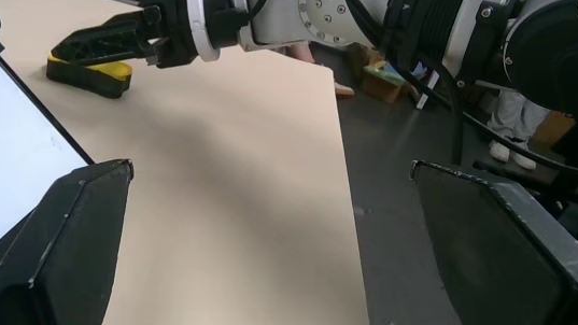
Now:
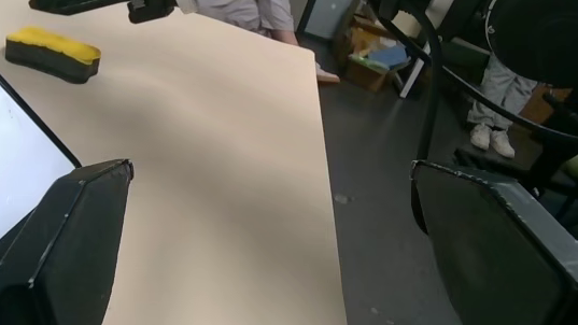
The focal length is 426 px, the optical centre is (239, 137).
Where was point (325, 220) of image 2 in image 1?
[347, 236]
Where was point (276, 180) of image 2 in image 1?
[299, 198]
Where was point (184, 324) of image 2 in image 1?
out of view
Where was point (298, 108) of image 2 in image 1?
[318, 126]
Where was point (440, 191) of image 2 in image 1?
on the gripper
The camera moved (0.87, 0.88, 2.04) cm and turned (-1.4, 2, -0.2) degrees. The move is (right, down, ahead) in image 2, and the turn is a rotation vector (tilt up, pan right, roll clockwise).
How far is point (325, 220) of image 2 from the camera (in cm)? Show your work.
Match in image 1: (347, 236)
Lens distortion: small
Corrected for the turn = (347, 236) rotated by (1.4, -2, 0.2) degrees = (330, 225)
Shift in x = 330 − 325 = 5 px, too small to triangulate
Depth ≈ 33.1 cm
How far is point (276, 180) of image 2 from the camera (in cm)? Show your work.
Match in image 1: (299, 198)
Lens distortion: small
Corrected for the turn = (299, 198) rotated by (1.4, -2, 0.2) degrees = (284, 187)
Shift in x = 284 − 276 = 8 px, too small to triangulate
Depth ≈ 35.4 cm
